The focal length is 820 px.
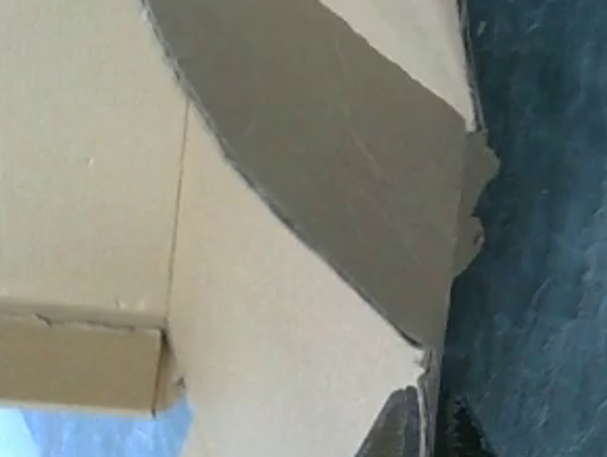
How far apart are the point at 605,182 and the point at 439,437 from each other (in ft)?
0.380

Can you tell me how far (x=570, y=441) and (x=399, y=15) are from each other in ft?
0.452

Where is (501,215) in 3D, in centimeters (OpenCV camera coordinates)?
(5.9, -0.4, 23.9)

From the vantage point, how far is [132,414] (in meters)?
0.416

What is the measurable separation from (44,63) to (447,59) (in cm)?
18.8

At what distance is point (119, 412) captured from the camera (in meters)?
0.415

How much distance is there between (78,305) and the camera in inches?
16.80

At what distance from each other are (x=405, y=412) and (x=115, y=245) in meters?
0.301

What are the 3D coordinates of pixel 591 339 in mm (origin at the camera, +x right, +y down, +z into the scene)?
(79, 30, 214)

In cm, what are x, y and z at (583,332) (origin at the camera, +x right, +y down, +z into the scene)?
(7.7, 2.9, 21.7)

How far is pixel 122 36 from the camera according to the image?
1.171ft

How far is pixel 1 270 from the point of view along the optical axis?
0.409 metres

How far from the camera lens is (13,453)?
2.487ft

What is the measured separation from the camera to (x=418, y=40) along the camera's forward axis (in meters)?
0.250

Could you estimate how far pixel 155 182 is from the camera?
396mm

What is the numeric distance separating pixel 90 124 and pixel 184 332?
0.366 ft

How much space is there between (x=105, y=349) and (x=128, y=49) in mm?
154

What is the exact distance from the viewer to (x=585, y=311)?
21.6cm
